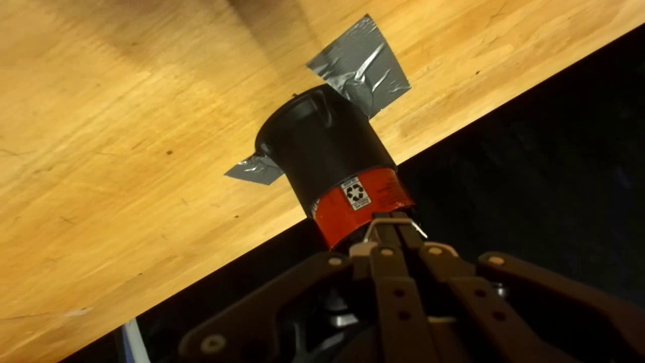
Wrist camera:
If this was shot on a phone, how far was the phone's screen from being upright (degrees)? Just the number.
18
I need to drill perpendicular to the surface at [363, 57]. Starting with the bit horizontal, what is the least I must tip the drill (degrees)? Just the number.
87
